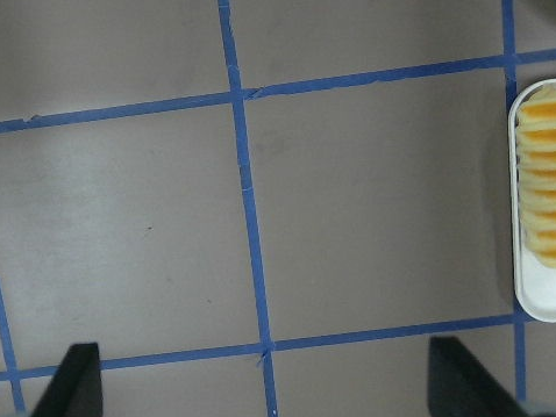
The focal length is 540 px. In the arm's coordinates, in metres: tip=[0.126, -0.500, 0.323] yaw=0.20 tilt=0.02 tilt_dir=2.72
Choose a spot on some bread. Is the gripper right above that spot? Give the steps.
Bread: pixel (553, 131)
Going straight down, the gripper lands at: (241, 185)
Gap right in the image ≈ 0.252 m
Gap up in the image ≈ 0.045 m
Image right, in the arm's axes = (cos(yaw), sin(yaw)) = (cos(0.20), sin(0.20)) = (0.980, 0.199)
Image up, in the arm's axes = (-sin(yaw), cos(yaw)) = (-0.199, 0.980)
Move = gap right × image right + gap up × image up = 0.252 × (0.980, 0.199) + 0.045 × (-0.199, 0.980) = (0.238, 0.094) m
New position = tip + move = (0.126, -0.500) + (0.238, 0.094) = (0.364, -0.406) m
Distance to move = √(0.238² + 0.094²) = 0.256 m
Lined up (within 0.02 m)? 0.256 ≥ 0.02, so no
